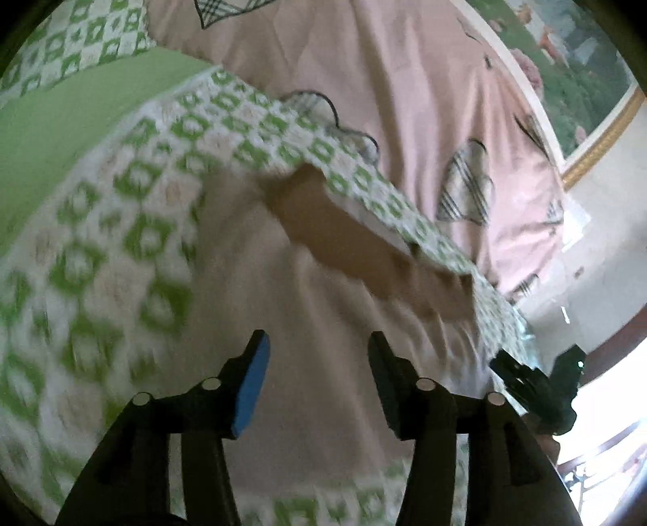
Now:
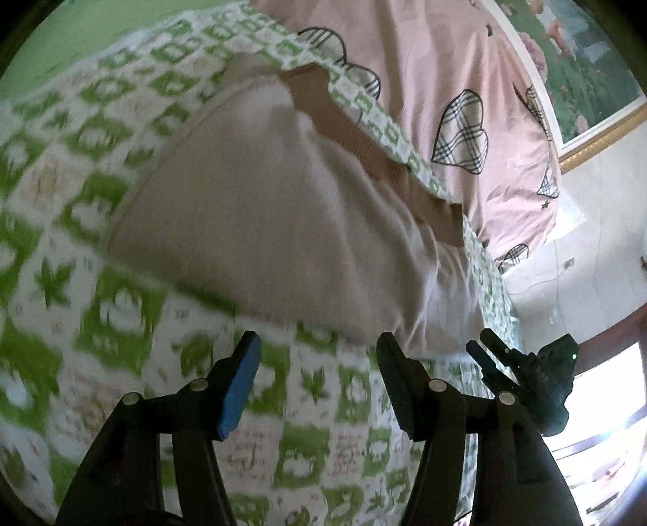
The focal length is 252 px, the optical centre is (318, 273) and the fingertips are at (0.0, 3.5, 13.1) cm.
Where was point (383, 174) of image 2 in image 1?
[390, 285]
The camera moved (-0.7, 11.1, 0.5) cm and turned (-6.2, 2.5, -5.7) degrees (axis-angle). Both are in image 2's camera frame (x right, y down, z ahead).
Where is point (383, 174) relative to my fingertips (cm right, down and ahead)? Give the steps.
Same point in image 1: (390, 285)
Lens distortion: too large to triangulate
Estimated depth ≈ 30.3 cm
Right of the camera ≈ 8.5 cm
Down from the camera ≈ -13.0 cm
From the fingertips = (right, down, depth) - fingertips = (8.5, -13.0, 30.3) - (0.0, 3.5, 13.1) = (8.5, -16.5, 17.2) cm
Between the fingers? no
